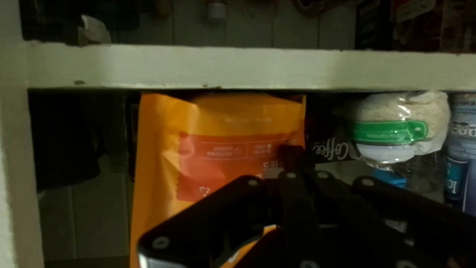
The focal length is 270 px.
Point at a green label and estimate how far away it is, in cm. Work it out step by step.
Location: (394, 132)
Opposite edges: (351, 132), (427, 132)
Size in the image = 427 - 351 = 76 px
Actual size ≈ 6.3 cm
Distance from the camera = focal length · actual size / size in the image = 270 · 6.3 / 76 = 22.4 cm
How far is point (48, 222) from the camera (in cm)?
43.8
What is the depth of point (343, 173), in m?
0.364
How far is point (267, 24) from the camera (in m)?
0.457
